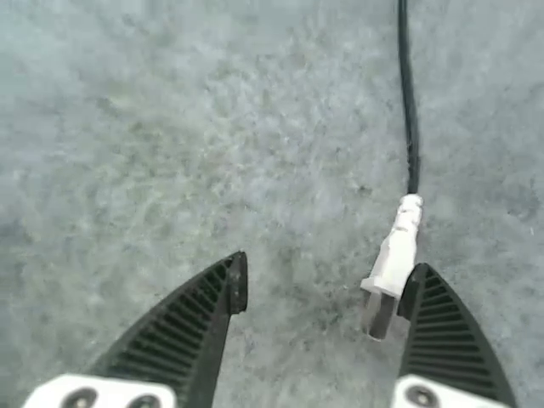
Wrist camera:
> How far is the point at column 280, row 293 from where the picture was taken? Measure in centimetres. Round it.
Approximately 14 cm.
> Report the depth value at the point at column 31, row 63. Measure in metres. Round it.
The depth is 0.14 m.
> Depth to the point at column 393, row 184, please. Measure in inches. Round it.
Roughly 6 in.
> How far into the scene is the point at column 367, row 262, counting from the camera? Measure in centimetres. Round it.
About 15 cm.
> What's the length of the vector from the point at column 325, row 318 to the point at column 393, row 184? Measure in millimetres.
I get 58 mm.
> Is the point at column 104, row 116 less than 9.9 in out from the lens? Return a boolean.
true
